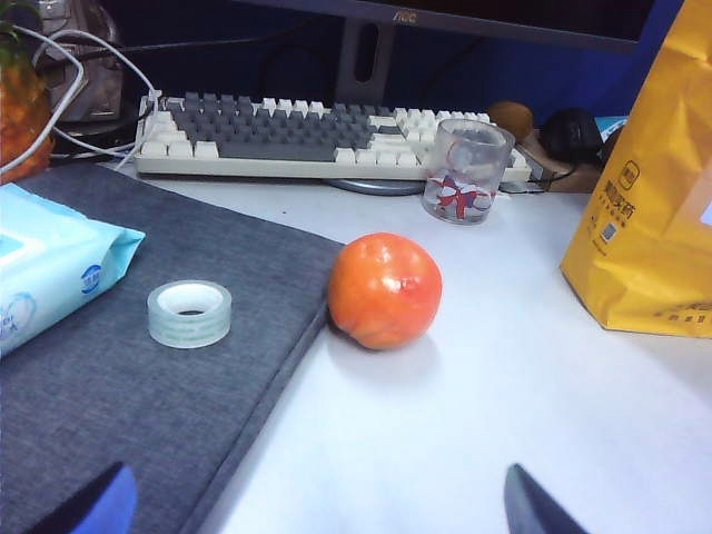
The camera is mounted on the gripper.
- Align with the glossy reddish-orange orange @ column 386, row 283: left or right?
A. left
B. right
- B
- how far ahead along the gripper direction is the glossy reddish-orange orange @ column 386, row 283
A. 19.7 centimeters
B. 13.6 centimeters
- A
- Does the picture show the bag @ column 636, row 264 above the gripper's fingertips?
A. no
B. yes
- B
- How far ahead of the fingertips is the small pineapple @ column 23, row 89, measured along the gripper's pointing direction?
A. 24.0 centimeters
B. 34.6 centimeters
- B
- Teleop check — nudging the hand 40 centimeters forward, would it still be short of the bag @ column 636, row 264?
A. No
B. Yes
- A
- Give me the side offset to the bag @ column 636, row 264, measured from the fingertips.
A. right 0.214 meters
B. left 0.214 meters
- A
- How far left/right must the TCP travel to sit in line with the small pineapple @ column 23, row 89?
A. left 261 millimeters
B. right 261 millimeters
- A
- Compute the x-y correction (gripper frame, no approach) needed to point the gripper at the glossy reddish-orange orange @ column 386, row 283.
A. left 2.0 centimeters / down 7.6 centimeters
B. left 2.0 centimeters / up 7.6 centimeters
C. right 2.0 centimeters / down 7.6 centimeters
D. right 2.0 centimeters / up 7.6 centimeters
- C
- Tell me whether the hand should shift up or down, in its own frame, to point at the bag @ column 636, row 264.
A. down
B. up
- A
